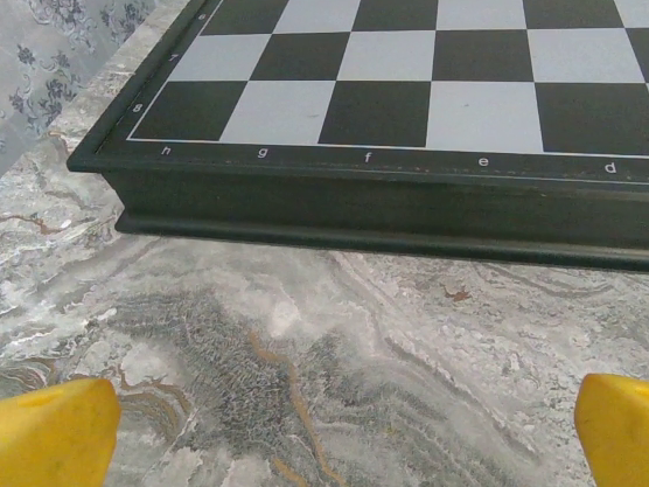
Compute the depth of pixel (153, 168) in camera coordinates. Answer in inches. 6.9 inches.
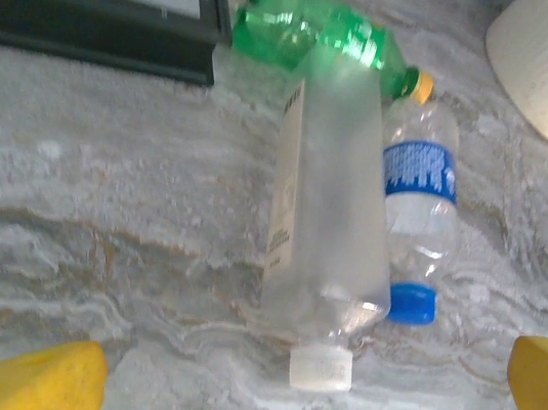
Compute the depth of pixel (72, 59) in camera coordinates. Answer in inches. 9.4 inches.
